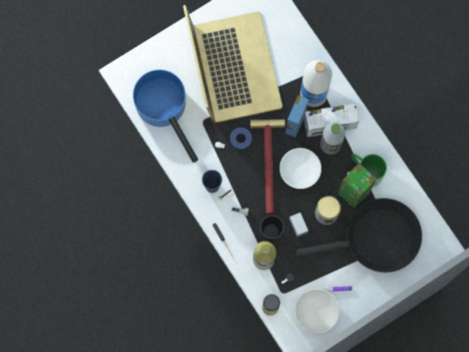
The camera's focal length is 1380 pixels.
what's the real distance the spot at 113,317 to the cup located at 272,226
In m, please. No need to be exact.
It's about 0.9m.

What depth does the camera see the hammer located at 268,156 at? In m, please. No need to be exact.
About 4.5m from the camera.

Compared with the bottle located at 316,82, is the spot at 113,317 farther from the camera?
Yes.

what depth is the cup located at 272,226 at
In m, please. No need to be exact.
The depth is 4.4m.

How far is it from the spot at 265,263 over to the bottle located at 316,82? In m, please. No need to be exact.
Roughly 0.6m in a straight line.

